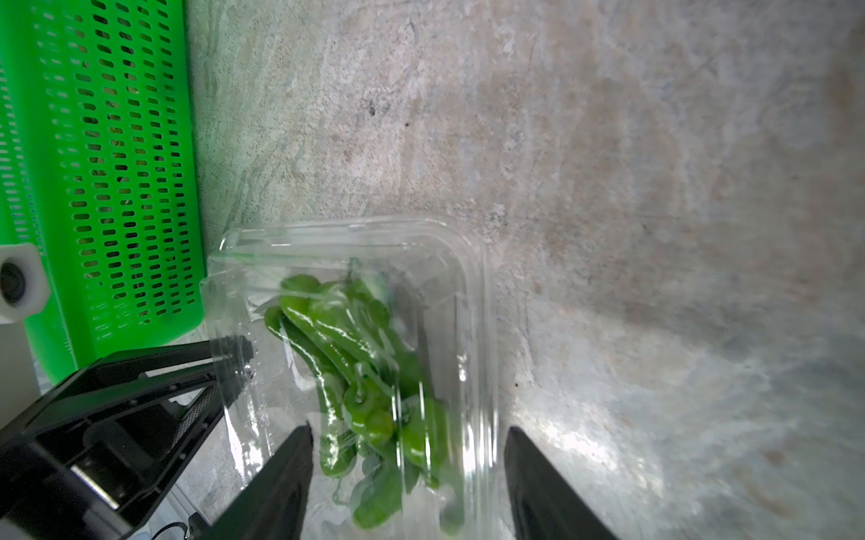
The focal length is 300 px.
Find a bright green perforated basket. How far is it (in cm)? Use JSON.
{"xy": [97, 173], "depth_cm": 19.2}
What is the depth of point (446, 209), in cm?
14.9
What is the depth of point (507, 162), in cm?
13.0
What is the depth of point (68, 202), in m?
0.179
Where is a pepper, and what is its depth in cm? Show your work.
Location: (338, 467)
Endpoints: (294, 325), (350, 470)
Size in the image = sqrt((350 - 294)^2 + (470 - 325)^2) = 155 px
True size: about 7.2 cm
Depth = focal length * true size / size in the image = 300 * 7.2 / 155 = 13.9 cm
